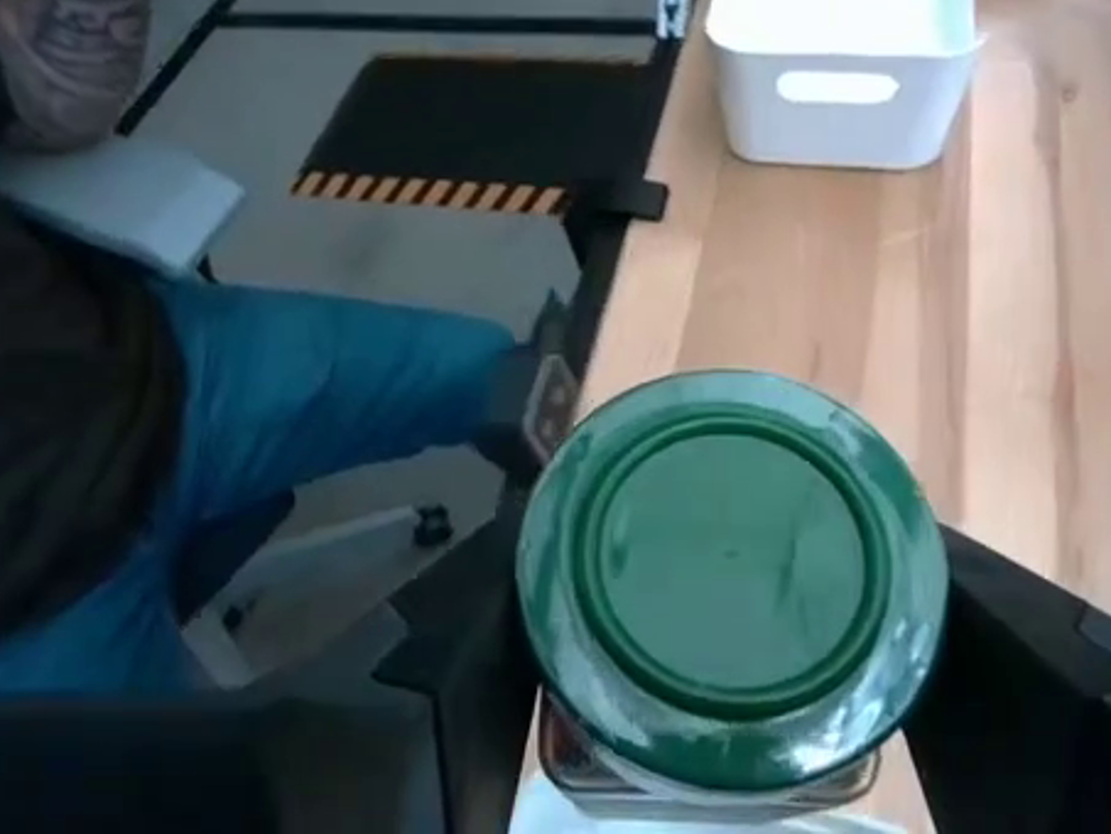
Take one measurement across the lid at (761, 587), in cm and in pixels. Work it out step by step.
True size: about 4.2 cm
Edge pixels: (518, 587), (947, 587)
Apparent size = 947 - 518 = 429 px
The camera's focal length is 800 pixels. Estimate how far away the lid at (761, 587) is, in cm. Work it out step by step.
Distance = focal length * true size / apparent size = 800 * 4.2 / 429 = 7.8 cm
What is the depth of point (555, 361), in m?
0.359
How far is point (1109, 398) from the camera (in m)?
0.360
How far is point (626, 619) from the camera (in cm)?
7.5
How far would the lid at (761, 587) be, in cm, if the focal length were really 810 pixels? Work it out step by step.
Distance = focal length * true size / apparent size = 810 * 4.2 / 429 = 7.9 cm
